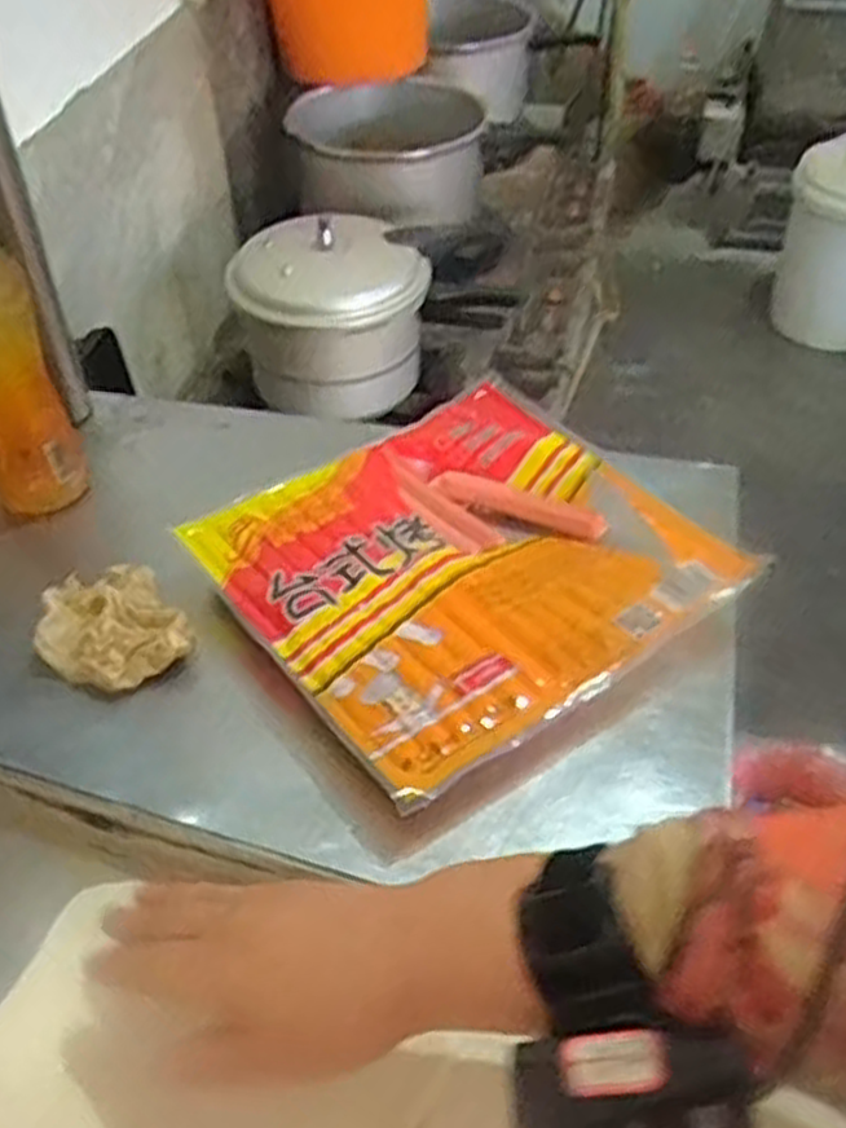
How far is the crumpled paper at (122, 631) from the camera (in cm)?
65.0
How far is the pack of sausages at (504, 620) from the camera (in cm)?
66.1
